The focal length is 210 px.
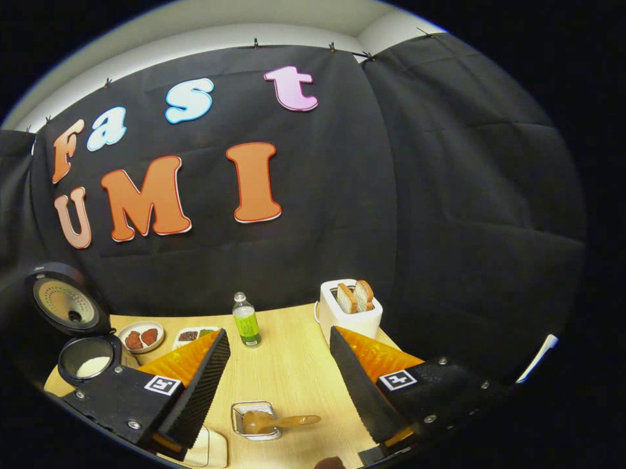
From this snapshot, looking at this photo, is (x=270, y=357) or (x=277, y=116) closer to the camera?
(x=270, y=357)

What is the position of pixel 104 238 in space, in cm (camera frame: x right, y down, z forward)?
(-84.6, 1.3, 52.9)

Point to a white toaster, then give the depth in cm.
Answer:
[349, 311], 44.8 cm

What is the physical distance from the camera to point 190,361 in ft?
0.259

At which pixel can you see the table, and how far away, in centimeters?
(286, 365), 45.0 centimeters

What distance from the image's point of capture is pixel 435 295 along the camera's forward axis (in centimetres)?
68.4

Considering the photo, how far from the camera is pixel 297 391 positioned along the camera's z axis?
352mm

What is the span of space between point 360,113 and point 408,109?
21.0cm

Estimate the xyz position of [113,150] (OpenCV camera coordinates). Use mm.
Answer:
(-746, -397, 458)

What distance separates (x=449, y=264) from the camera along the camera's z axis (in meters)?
0.630

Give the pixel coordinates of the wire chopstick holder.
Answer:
(255, 421)

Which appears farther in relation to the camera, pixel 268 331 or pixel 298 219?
pixel 298 219

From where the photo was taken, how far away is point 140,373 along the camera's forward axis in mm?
48

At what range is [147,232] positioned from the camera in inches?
23.25

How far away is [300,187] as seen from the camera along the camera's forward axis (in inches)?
28.44

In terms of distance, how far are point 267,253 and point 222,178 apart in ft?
1.131

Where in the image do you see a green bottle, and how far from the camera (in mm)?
[246,320], 500 mm

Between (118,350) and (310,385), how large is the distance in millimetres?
474

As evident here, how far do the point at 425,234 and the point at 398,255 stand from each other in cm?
18.6

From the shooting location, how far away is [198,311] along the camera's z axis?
0.721 meters
